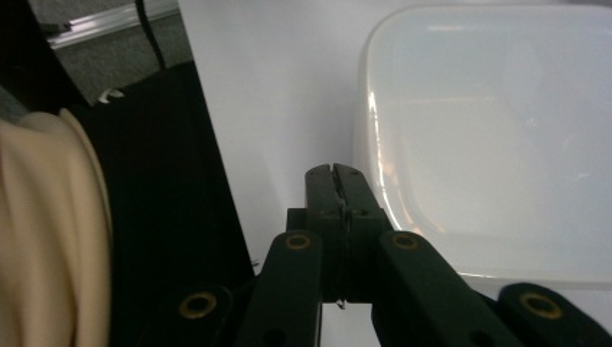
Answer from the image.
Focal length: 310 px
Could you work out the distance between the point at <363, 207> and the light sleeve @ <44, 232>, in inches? 9.7 inches
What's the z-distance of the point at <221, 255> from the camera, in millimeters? 240 millimeters
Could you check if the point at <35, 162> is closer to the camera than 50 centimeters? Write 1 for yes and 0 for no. 1
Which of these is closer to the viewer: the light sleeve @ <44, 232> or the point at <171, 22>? The light sleeve @ <44, 232>
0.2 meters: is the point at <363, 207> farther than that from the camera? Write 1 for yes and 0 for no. 0
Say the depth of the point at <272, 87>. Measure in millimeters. 197 millimeters
